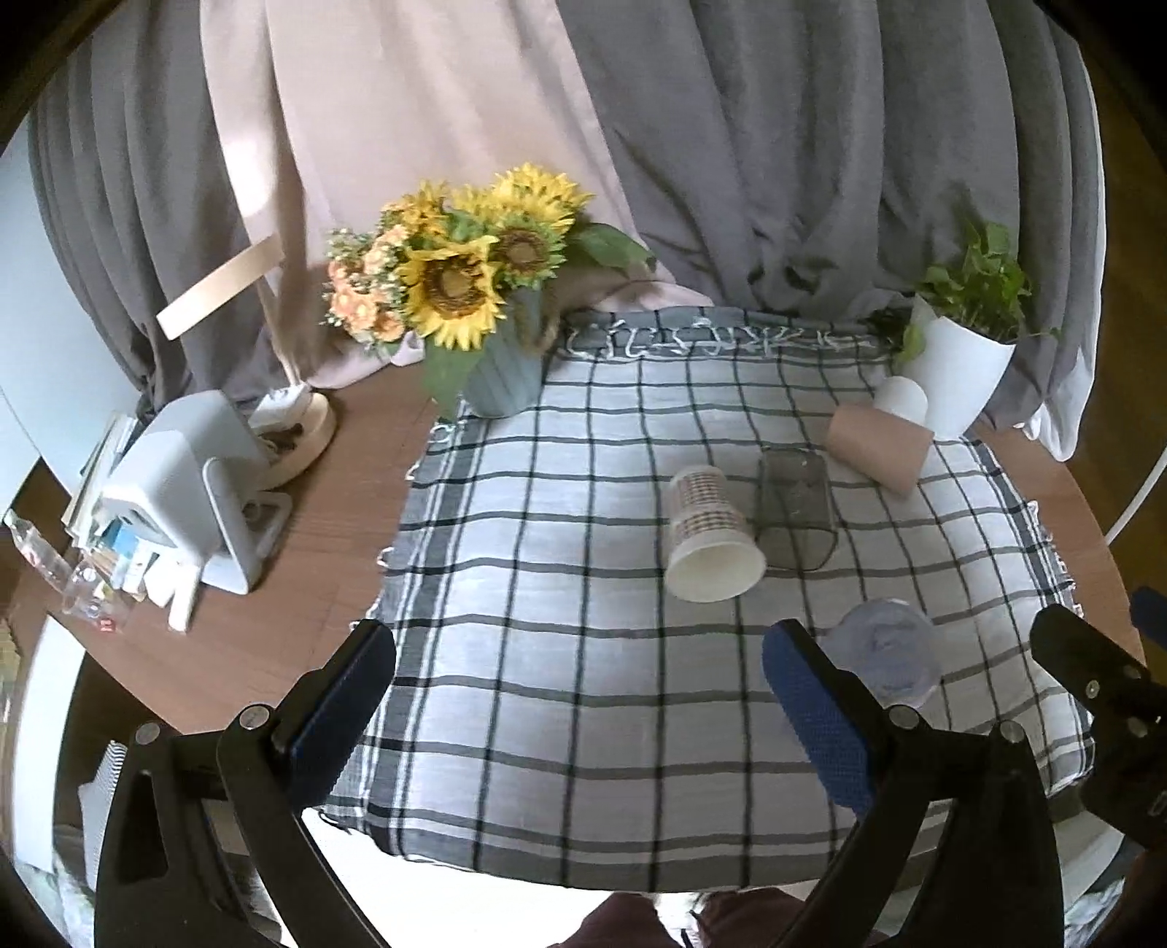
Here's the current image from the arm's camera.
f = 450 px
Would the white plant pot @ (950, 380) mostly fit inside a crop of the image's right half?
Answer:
Yes
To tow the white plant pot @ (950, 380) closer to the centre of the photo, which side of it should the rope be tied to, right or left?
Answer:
Left
